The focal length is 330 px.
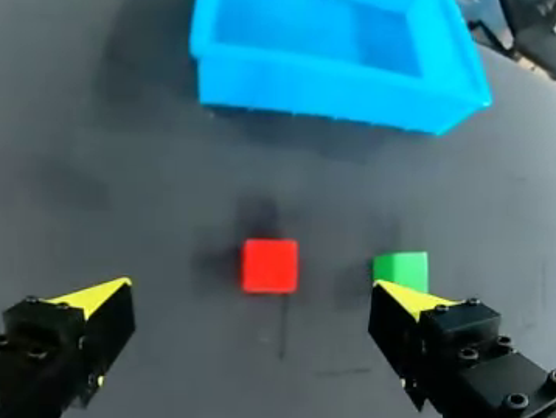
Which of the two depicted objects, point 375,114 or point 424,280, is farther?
point 375,114

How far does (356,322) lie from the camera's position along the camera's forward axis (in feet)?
0.74

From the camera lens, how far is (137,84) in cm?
22.5

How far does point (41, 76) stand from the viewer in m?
0.20

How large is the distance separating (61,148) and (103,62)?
3.21 inches

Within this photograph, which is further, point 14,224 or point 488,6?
point 488,6

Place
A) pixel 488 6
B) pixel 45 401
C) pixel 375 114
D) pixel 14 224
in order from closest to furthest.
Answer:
pixel 45 401 < pixel 14 224 < pixel 375 114 < pixel 488 6

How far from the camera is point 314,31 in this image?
0.27 metres

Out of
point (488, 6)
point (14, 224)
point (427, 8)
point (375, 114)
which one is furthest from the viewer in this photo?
point (488, 6)

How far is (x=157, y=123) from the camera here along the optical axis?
22.3 cm

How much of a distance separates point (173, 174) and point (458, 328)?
200 millimetres

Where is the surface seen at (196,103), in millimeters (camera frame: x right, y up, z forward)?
(-62, 79, 234)

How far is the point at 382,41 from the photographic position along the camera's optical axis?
28.8 cm

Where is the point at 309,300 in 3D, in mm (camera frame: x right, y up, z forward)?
(22, -64, 221)

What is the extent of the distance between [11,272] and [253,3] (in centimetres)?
30.9

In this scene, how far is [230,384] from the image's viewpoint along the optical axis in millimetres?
198

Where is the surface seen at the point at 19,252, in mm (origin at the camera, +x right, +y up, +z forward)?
(-180, -38, 178)

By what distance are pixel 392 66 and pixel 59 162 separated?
0.994 feet

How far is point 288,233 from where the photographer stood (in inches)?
8.98

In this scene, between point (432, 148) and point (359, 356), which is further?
point (432, 148)

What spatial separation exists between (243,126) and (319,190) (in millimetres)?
74

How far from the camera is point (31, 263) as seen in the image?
17.9cm
